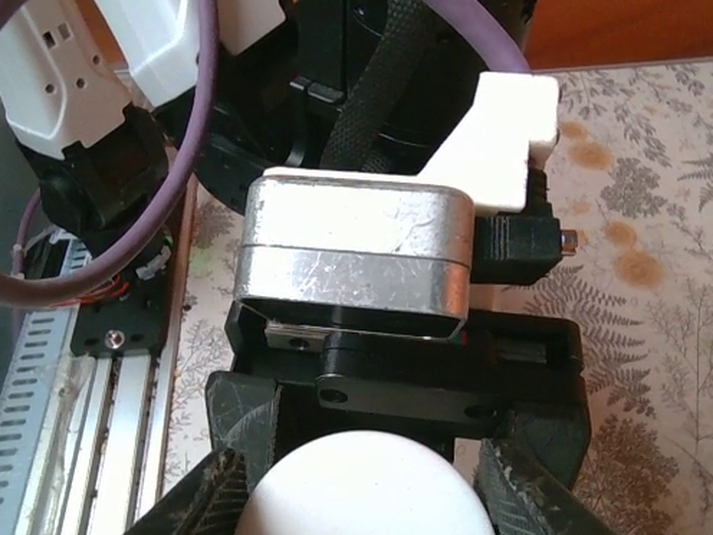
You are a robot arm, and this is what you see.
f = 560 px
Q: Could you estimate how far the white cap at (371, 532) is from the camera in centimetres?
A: 8
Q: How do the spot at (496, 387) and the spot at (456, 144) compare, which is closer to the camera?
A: spot at (456, 144)
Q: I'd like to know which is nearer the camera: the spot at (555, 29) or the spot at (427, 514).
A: spot at (427, 514)
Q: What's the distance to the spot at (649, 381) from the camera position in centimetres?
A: 41
